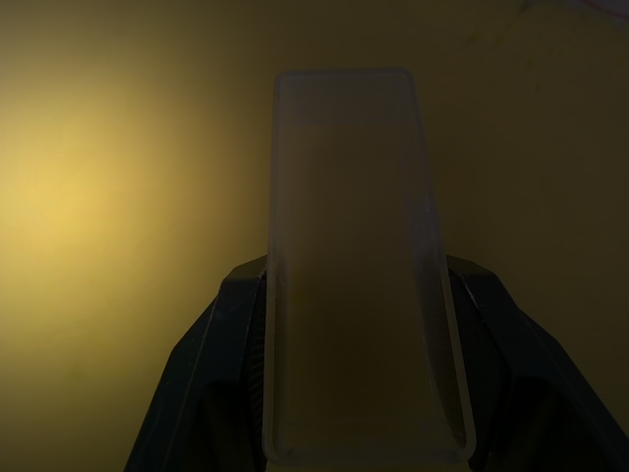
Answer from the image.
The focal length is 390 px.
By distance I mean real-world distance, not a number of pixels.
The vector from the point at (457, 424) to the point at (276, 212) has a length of 2 in.
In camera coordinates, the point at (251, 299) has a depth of 3 in.
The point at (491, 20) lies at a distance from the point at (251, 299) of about 6 in.
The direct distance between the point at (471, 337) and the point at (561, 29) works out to 6 in.
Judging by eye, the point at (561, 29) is 6 in from the camera.
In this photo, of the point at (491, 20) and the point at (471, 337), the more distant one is the point at (491, 20).
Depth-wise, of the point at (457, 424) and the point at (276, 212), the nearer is the point at (457, 424).
